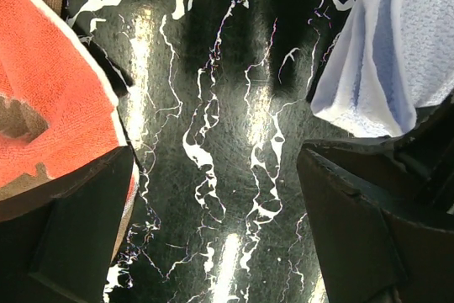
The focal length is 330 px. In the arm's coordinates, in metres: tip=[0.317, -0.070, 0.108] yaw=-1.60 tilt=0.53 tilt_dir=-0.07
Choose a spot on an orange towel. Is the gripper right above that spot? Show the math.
Orange towel: pixel (34, 100)
Going straight down, the gripper lands at: (212, 97)
Offset right in the picture: about -0.123 m
Offset up in the picture: about 0.001 m
Picture right, in the arm's axes = (cos(yaw), sin(yaw)) = (cos(-1.60), sin(-1.60)) = (-0.029, -1.000)
Picture up, in the arm's axes = (-sin(yaw), cos(yaw)) = (1.000, -0.029)
Move = offset right * picture right + offset up * picture up = -0.123 * (-0.029, -1.000) + 0.001 * (1.000, -0.029) = (0.005, 0.123) m
Target = tip + move = (0.317, -0.070) + (0.005, 0.123) = (0.322, 0.053) m
Distance to move = sqrt(0.005^2 + 0.123^2) = 0.123 m
Lined up (within 0.02 m)? 0.123 >= 0.02, so no
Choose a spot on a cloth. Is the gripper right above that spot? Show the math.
Cloth: pixel (413, 37)
Going straight down, the gripper lands at: (212, 97)
Offset right in the picture: about 0.126 m
Offset up in the picture: about 0.048 m
Picture right, in the arm's axes = (cos(yaw), sin(yaw)) = (cos(-1.60), sin(-1.60)) = (-0.029, -1.000)
Picture up, in the arm's axes = (-sin(yaw), cos(yaw)) = (1.000, -0.029)
Move = offset right * picture right + offset up * picture up = 0.126 * (-0.029, -1.000) + 0.048 * (1.000, -0.029) = (0.044, -0.127) m
Target = tip + move = (0.317, -0.070) + (0.044, -0.127) = (0.361, -0.197) m
Distance to move = sqrt(0.044^2 + (-0.127)^2) = 0.134 m
Lined up (within 0.02 m)? 0.134 >= 0.02, so no
